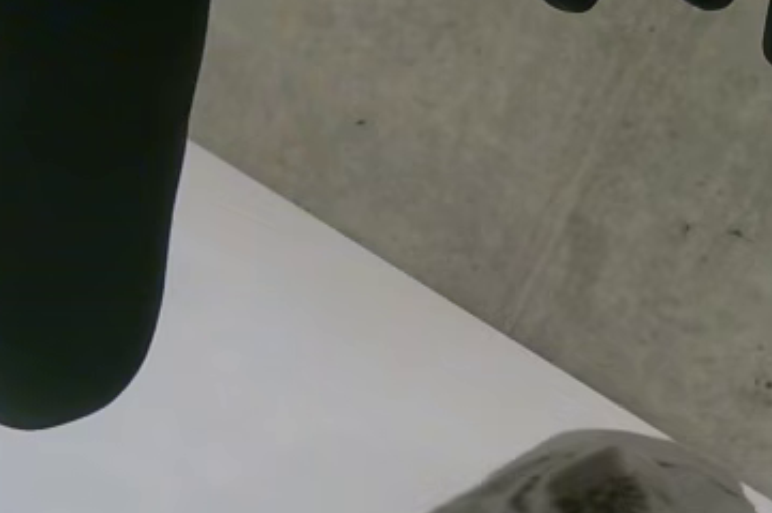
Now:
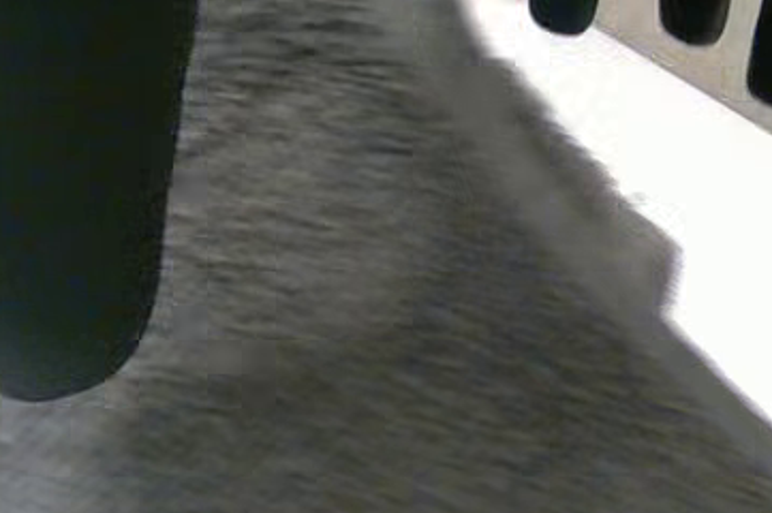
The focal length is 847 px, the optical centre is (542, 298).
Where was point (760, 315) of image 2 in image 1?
[182, 400]
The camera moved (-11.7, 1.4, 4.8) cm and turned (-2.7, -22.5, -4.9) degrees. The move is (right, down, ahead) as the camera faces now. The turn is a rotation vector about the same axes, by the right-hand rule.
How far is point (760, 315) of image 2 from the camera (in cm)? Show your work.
Match in image 1: (182, 400)
Lens distortion: small
Without the rotation = (182, 400) rotated by (2.7, 22.5, 4.9) degrees = (530, 338)
Parallax in x = 530 - 760 = -230 px
Pixels from centre = 530 - 542 = -12 px
Depth = (focal length * move right - pixels from centre * move ahead) / parallax = (847 * (-11.7) - (-12) * 4.8) / (-230) = (-9909.9 - (-57.6)) / (-230) = -9852.3 / (-230) = 42.8 cm
